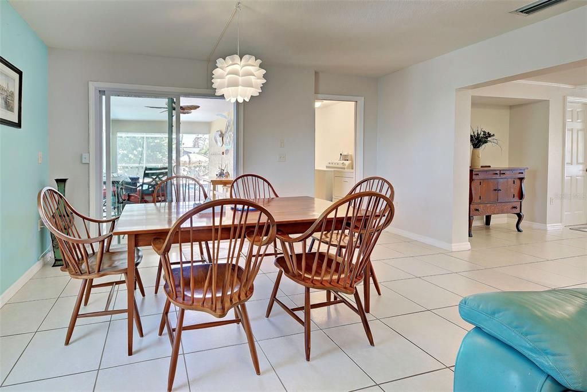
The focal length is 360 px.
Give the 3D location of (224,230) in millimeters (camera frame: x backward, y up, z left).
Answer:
(-2307, -220, 435)

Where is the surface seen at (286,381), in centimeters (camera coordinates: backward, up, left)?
(-176, -90, 3)

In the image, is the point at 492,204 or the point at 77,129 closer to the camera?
the point at 77,129

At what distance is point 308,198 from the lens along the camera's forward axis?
3406mm

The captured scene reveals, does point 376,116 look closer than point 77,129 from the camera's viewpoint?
No

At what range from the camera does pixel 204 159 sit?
5.32 metres

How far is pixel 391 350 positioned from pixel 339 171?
5.36 m

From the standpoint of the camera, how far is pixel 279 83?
4863 mm

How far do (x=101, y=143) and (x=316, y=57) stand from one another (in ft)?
9.05

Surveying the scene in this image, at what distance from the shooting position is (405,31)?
11.5 ft

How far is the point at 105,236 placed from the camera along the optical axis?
6.45ft

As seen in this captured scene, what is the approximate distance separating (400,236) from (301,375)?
371cm

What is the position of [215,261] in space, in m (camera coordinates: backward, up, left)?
(-1.71, -0.31, 0.37)

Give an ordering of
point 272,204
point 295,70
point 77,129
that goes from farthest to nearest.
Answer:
1. point 295,70
2. point 77,129
3. point 272,204

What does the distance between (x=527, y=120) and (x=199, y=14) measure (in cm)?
549

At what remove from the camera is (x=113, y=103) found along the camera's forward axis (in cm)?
435

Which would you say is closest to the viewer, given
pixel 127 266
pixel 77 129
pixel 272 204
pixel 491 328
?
pixel 491 328

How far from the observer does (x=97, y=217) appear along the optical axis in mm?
4266

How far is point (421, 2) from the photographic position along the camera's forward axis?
113 inches

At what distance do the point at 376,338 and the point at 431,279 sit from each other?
4.31 ft

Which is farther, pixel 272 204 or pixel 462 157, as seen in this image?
pixel 462 157

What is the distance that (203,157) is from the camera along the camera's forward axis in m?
5.31

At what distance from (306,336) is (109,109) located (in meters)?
3.71
